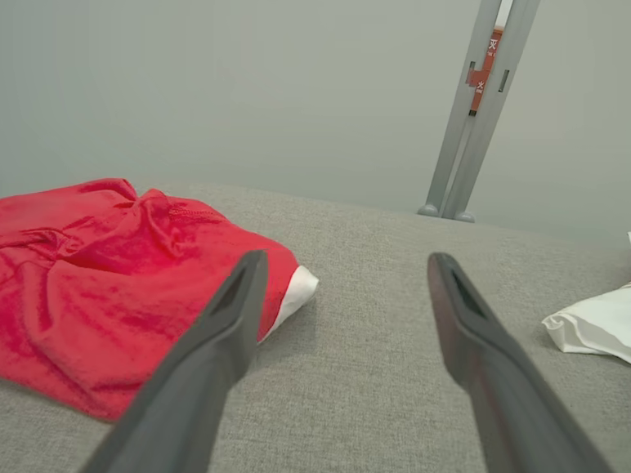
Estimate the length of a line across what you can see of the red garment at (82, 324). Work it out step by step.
Physical size ≈ 13.3 cm
Edges: (51, 397), (137, 197)
Size in the image = √((137 - 51)² + (397 - 197)²) = 218 px
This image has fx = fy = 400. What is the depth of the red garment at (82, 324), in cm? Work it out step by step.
Distance from the camera = focal length · physical size / size in the image = 400 · 13.3 / 218 = 24.4 cm
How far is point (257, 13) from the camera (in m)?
0.615
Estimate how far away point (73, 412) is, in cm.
19.7
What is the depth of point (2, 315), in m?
0.214
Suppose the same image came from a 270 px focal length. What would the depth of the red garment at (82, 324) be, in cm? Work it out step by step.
Distance from the camera = focal length · physical size / size in the image = 270 · 13.3 / 218 = 16.5 cm
